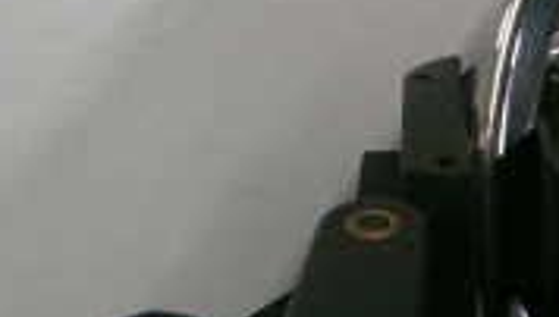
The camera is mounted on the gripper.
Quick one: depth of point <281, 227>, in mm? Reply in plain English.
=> Depth: 128 millimetres.
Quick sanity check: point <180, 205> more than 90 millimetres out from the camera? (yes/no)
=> yes
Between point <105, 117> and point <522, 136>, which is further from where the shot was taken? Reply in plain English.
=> It's point <105, 117>.
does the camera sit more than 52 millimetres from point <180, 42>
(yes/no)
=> yes
